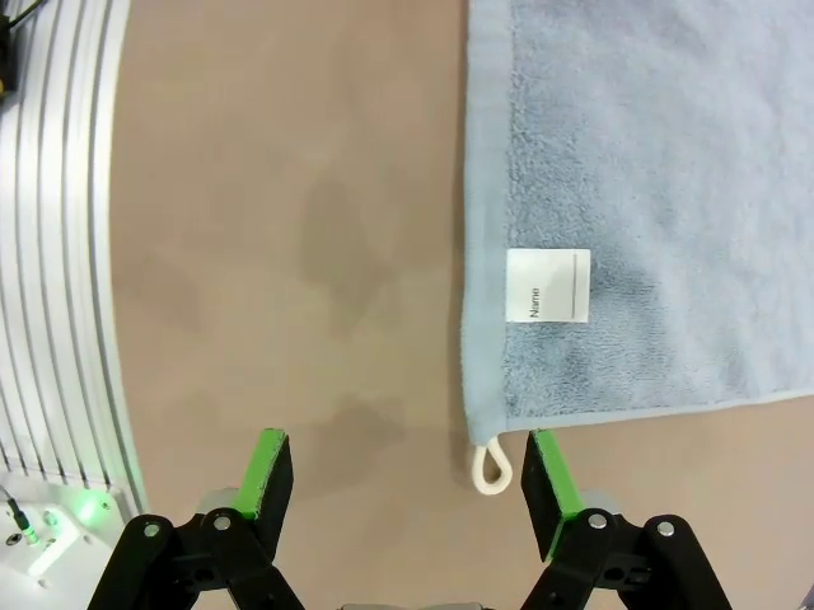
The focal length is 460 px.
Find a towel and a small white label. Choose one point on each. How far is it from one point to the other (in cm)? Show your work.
Towel: at (640, 130), depth ≈ 17.3 cm
Small white label: at (547, 280), depth ≈ 18.5 cm
Offset across the image ≈ 8.0 cm
Depth offset = 18.5 - 17.3 = 1.2 cm
Total distance = sqrt(offset across the image^2 + depth offset^2) = sqrt(8.0^2 + 1.2^2) = 8.1 cm
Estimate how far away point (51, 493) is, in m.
0.33
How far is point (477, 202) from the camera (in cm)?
17.7
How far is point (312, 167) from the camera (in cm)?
17.0
